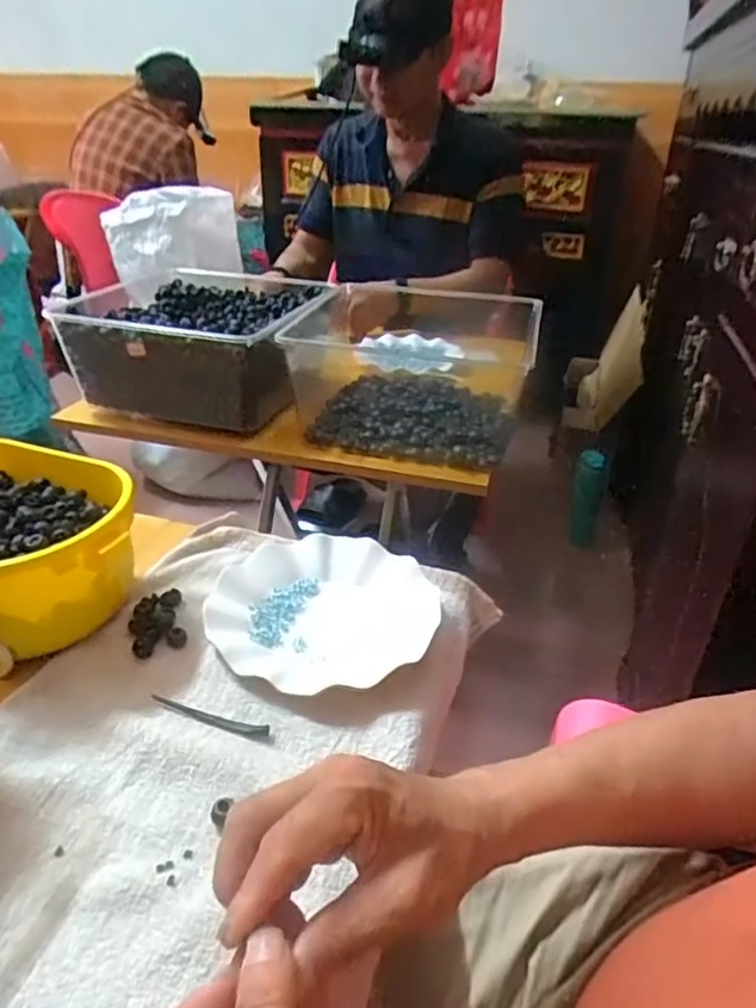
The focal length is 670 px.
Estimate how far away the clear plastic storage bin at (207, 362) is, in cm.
95.5
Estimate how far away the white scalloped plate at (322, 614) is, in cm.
56.9
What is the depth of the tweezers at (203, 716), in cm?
46.3
